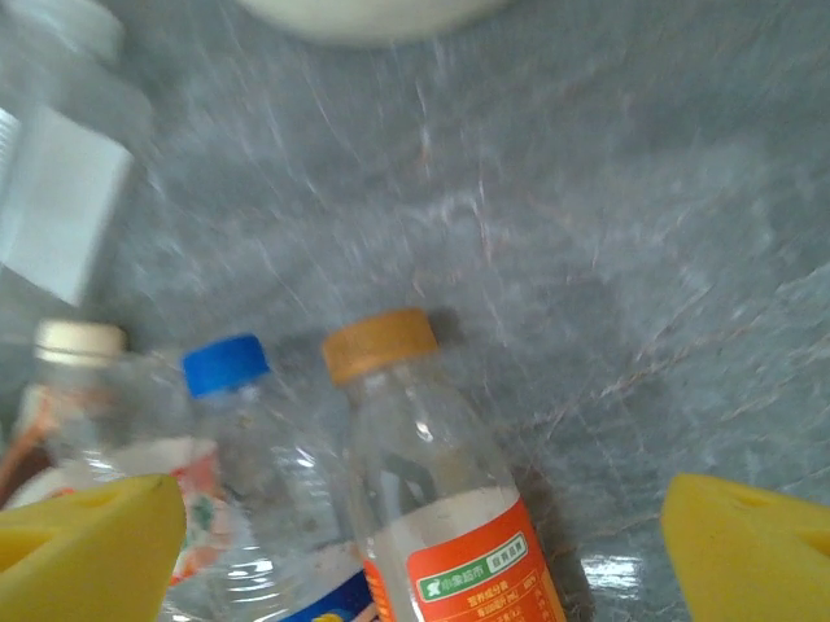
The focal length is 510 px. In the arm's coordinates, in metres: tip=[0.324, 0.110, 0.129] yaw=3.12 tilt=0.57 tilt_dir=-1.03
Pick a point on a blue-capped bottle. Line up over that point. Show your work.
Blue-capped bottle: at (248, 454)
Going straight down, the gripper lands at: (512, 401)
Offset right in the image ≈ -0.103 m
Offset up in the image ≈ -0.022 m
Image right, in the arm's axes = (cos(yaw), sin(yaw)) = (cos(3.12), sin(3.12)) = (-1.000, 0.022)
Image up, in the arm's axes = (-sin(yaw), cos(yaw)) = (-0.022, -1.000)
Move = offset right * image right + offset up * image up = -0.103 * (-1.000, 0.022) + (-0.022) * (-0.022, -1.000) = (0.103, 0.020) m
New position = tip + move = (0.324, 0.110) + (0.103, 0.020) = (0.427, 0.130) m
Distance to move = sqrt(0.103^2 + 0.020^2) = 0.105 m
Lined up already (within 0.02 m)? 0.105 >= 0.02, so no
